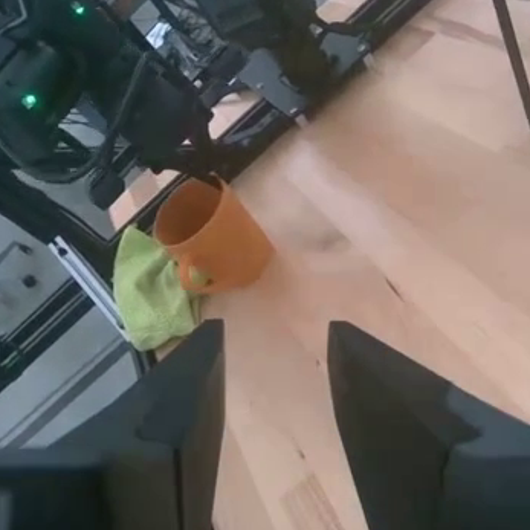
Is the gripper to the left of the brownish-orange mug at column 216, row 242 in the image?
Options: No | Yes
No
left or right of the gripper, the green cloth at column 155, row 303?
Options: left | right
left
How far forward, along the gripper's axis, is the brownish-orange mug at column 216, row 242 from the tips of the jaws?
Options: 864 mm | 1398 mm | 330 mm | 533 mm
330 mm
